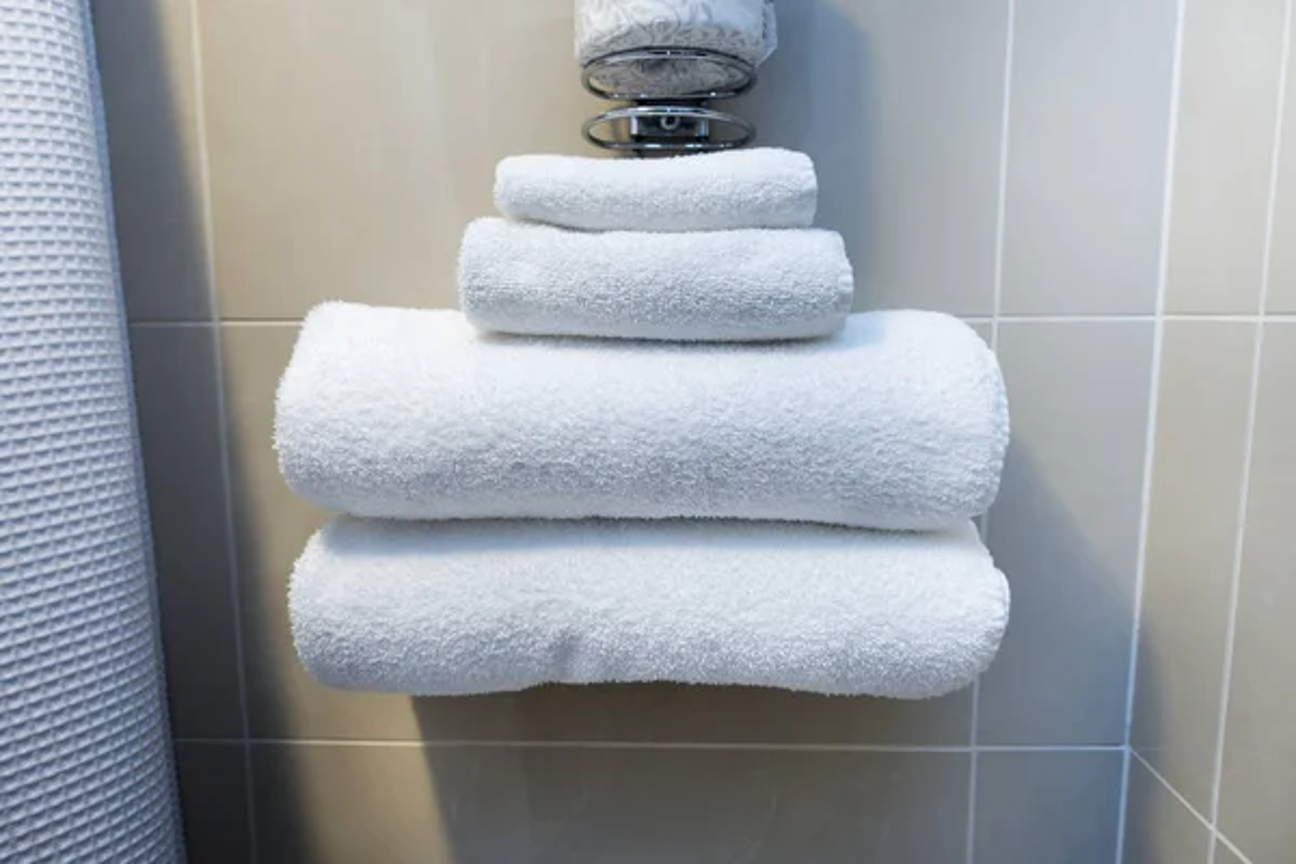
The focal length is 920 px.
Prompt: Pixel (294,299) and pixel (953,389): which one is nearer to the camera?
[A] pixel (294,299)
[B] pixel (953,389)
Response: [B] pixel (953,389)

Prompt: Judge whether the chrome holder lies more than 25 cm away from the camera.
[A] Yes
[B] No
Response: [A] Yes

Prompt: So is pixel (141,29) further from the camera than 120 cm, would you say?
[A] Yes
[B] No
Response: [B] No

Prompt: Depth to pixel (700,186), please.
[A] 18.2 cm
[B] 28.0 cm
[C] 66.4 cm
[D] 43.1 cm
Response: [D] 43.1 cm

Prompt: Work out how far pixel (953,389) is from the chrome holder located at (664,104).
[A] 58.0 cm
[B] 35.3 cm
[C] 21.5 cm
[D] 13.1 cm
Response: [C] 21.5 cm

